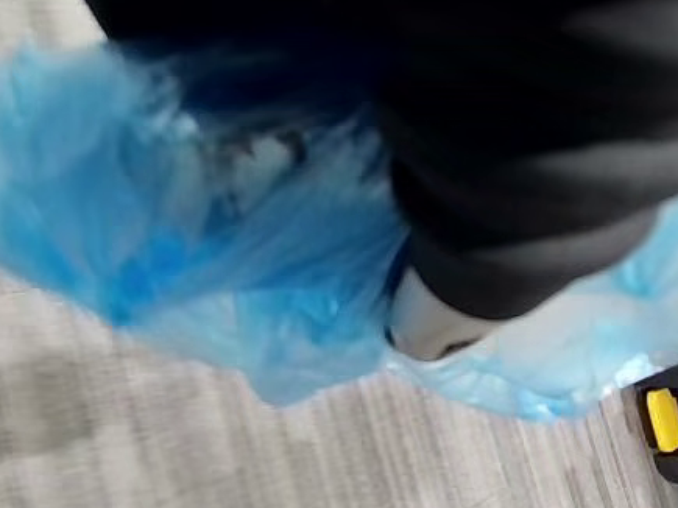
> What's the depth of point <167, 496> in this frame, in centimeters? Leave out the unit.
54.4
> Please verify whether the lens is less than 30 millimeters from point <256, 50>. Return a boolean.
false
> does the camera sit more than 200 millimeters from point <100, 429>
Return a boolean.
true
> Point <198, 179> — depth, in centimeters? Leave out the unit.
9.5
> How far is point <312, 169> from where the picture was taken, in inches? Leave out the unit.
3.6
